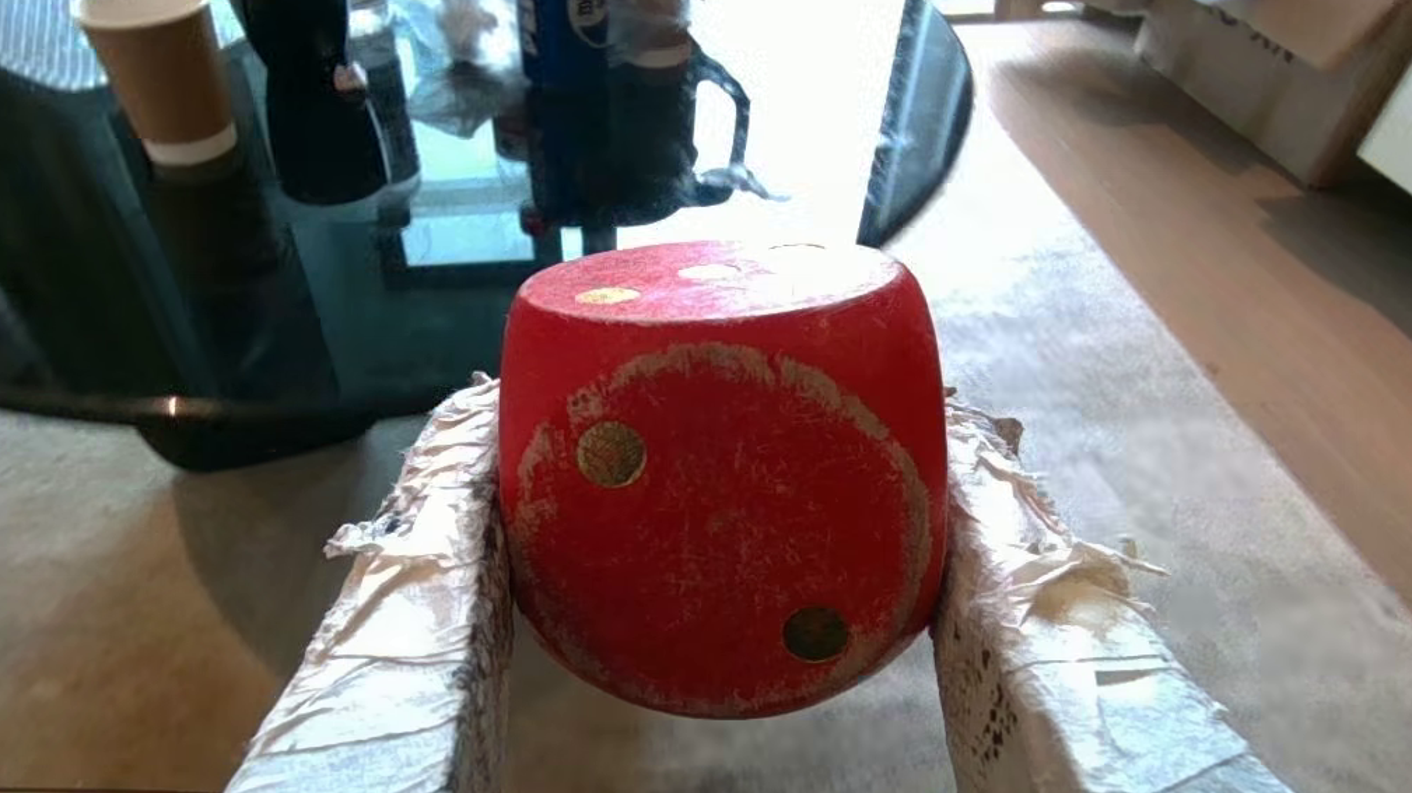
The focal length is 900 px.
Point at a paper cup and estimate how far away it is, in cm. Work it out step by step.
Location: (139, 17)
Endpoints: (111, 82), (220, 60)
Size in pixels = √((220 − 111)² + (82 − 60)²) = 111 px
Actual size ≈ 6.4 cm
Depth = focal length × actual size ÷ size in pixels = 900 × 6.4 ÷ 111 = 51.9 cm
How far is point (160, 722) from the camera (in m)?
0.783
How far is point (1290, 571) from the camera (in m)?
0.904
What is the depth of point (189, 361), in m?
0.449
